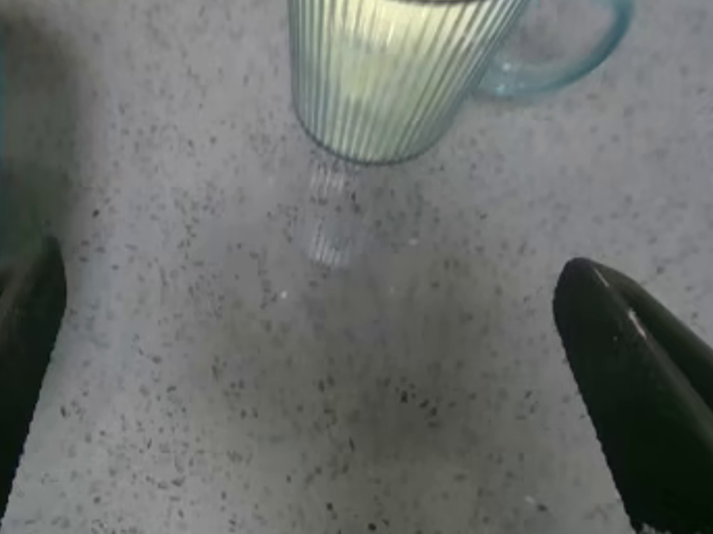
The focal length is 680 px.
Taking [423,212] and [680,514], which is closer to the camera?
[680,514]

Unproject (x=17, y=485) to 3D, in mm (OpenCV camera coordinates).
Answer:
(-125, 81, 230)

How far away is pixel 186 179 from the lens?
10.91 inches

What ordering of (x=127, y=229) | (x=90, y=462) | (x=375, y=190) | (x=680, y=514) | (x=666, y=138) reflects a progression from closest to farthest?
(x=680, y=514) < (x=90, y=462) < (x=127, y=229) < (x=375, y=190) < (x=666, y=138)

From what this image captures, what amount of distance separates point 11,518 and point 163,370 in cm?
7.7

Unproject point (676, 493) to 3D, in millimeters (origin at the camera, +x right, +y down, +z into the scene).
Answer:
(41, 30, 93)

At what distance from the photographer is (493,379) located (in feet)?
0.88

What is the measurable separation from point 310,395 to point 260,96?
0.13 m

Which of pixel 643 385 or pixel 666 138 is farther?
pixel 666 138

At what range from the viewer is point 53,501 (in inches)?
9.05

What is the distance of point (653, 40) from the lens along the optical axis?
329 millimetres

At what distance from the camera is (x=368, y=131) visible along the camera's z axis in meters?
0.26

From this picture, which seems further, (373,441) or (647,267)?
(647,267)

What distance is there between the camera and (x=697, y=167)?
1.019 ft

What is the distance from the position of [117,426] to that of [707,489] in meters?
0.21

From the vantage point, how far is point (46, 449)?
0.771 ft

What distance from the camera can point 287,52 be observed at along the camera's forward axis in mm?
303

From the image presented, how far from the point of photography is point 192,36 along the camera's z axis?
0.30 m

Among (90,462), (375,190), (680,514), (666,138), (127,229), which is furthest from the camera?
(666,138)

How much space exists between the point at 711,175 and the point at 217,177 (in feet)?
0.68

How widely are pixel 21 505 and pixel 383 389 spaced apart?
5.59 inches

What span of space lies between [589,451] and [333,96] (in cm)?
16.2

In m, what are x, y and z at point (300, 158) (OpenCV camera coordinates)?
(-0.025, -0.045, 0.287)
